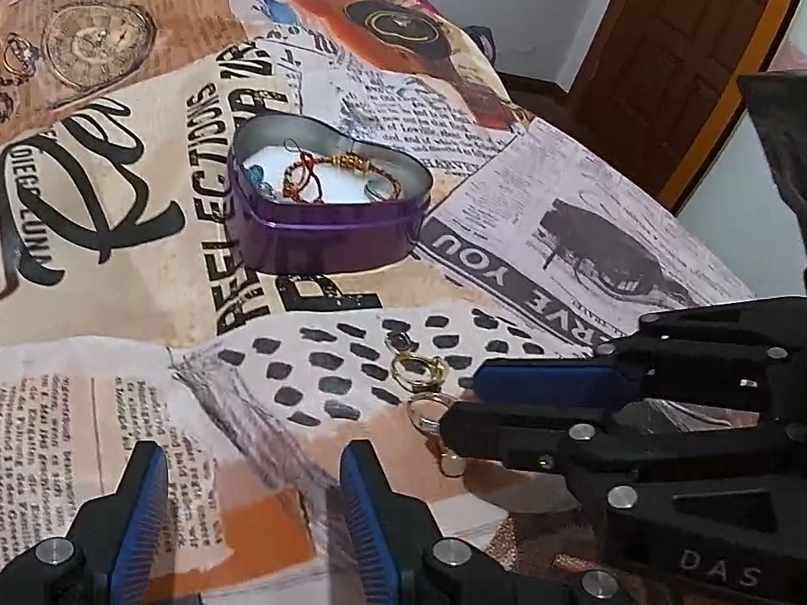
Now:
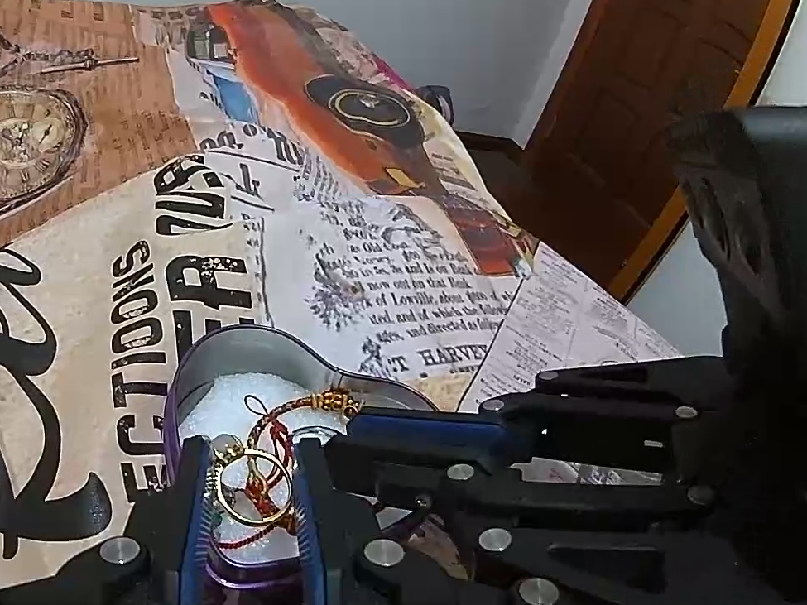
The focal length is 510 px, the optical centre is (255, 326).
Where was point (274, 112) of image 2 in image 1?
[316, 24]
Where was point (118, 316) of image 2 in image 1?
[192, 123]
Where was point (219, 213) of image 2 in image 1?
[268, 71]
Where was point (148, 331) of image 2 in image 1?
[215, 127]
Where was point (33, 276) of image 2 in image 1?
[125, 111]
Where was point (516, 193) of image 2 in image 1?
hidden
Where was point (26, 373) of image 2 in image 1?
[120, 163]
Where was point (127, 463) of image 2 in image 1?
[198, 198]
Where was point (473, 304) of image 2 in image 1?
[470, 141]
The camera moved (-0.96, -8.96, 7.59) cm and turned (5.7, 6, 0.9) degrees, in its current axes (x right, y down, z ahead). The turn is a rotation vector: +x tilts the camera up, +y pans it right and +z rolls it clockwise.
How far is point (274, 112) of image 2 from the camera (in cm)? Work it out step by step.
In image 1: (316, 24)
Lens distortion: too large to triangulate
Depth: about 53.3 cm
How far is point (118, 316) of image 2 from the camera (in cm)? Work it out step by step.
In image 1: (192, 123)
Lens distortion: too large to triangulate
Depth: about 22.3 cm
